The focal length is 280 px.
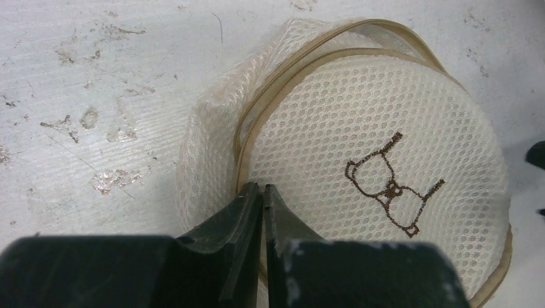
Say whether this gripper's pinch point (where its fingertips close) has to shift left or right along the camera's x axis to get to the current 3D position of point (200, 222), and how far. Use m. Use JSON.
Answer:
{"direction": "left", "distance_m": 0.032}

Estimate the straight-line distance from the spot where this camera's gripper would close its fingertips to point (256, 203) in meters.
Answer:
0.03

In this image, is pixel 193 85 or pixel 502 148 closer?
pixel 193 85

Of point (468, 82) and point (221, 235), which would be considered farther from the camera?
point (468, 82)

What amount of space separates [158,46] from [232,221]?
0.11 m

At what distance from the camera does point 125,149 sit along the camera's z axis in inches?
5.49

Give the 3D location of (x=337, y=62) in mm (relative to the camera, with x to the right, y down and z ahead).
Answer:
(35, -50, 147)

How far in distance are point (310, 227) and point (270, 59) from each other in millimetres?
96

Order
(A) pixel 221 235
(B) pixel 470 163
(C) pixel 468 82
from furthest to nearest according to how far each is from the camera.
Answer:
(C) pixel 468 82
(B) pixel 470 163
(A) pixel 221 235

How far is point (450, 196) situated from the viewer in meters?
0.16

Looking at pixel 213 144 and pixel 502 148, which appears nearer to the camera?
pixel 213 144

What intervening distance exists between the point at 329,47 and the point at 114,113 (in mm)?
118

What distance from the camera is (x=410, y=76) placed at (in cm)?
15.0

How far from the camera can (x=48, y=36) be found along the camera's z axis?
13.2 cm

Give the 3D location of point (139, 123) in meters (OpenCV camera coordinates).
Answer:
(-0.068, -0.017, 0.142)

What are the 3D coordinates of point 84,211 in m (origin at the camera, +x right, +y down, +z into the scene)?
(-0.090, 0.026, 0.133)

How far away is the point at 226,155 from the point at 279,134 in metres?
0.03

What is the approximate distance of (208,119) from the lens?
14.2 cm

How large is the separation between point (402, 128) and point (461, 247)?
7.7 centimetres

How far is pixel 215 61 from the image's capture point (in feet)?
0.51

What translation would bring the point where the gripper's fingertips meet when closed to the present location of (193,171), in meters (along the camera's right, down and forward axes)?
(-0.035, -0.010, -0.007)

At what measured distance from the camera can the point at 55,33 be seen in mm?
133

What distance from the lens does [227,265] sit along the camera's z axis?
0.211 ft

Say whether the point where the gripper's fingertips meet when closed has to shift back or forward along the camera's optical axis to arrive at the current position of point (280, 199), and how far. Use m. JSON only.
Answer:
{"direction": "back", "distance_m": 0.036}

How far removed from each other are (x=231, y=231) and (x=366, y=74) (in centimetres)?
11.2

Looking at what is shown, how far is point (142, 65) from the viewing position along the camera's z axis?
144 mm

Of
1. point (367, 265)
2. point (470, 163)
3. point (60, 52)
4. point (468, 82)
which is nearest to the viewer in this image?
point (367, 265)
